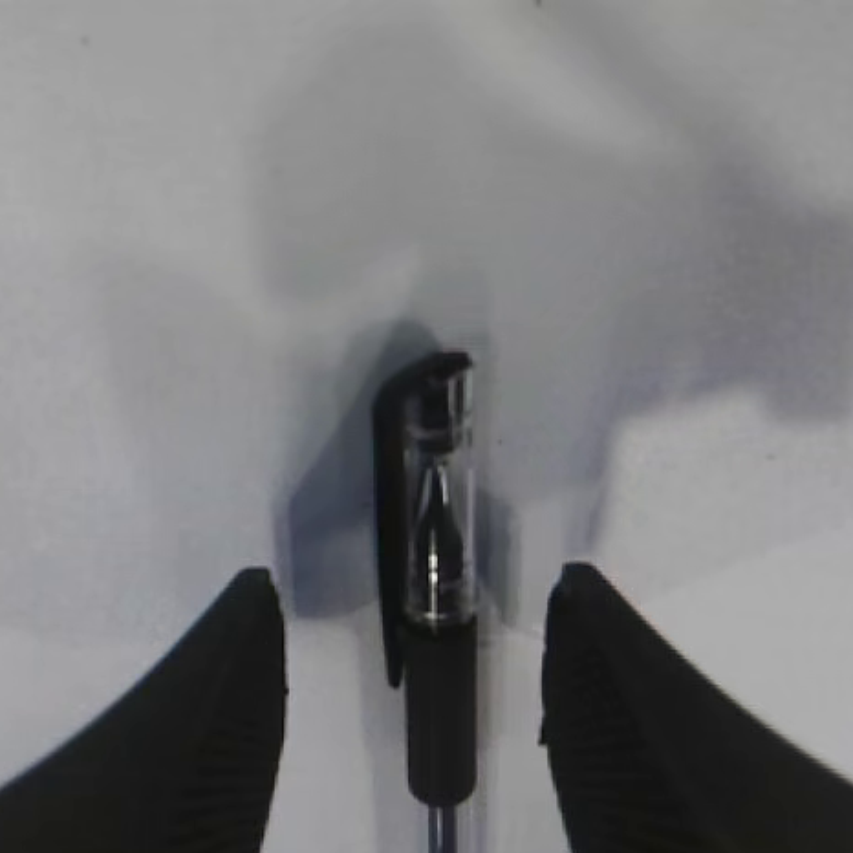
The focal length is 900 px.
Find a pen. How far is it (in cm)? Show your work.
Location: (423, 467)
Edges: (380, 616), (474, 614)
Size in the image = √((474 - 380)² + (616 - 614)²) = 94 px
Actual size ≈ 1.3 cm
Depth = focal length · actual size / size in the image = 900 · 1.3 / 94 = 12.4 cm
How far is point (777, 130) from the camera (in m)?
0.104
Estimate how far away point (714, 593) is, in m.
0.129
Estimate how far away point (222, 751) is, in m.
0.085
